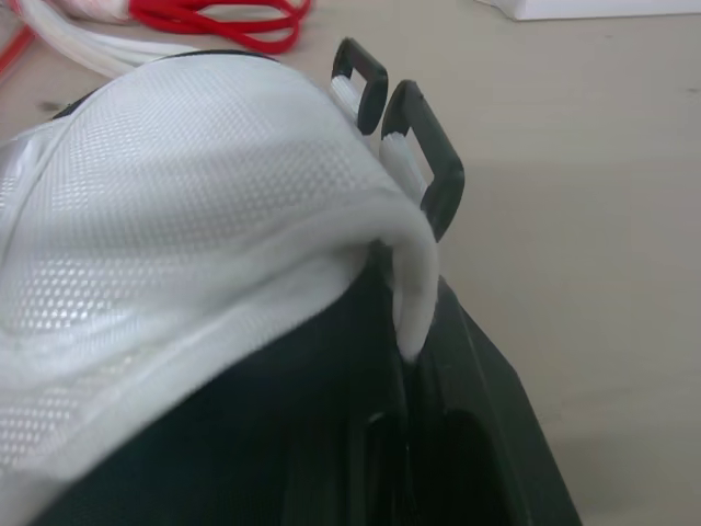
**Question:** Tell me how far into the scene the spot at pixel 288,150 sits, measured from the camera. Use cm. Format: JSON
**Answer:** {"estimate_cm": 6.7}

**Question:** Tell me how far into the scene the spot at pixel 372,315 sits, measured from the camera. Use cm. Format: JSON
**Answer:** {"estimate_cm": 6.4}

**Question:** Tell me how far into the scene the spot at pixel 150,466 sits, measured from the camera. Use cm. Format: JSON
**Answer:** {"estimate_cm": 6.3}

**Question:** Tell me how far into the scene the spot at pixel 214,182 sits, measured from the camera. Use cm. Format: JSON
**Answer:** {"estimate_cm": 6.5}

**Question:** Tell me how far into the scene the spot at pixel 123,301 sits, measured from the camera. Use cm. Format: JSON
**Answer:** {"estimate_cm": 6.1}

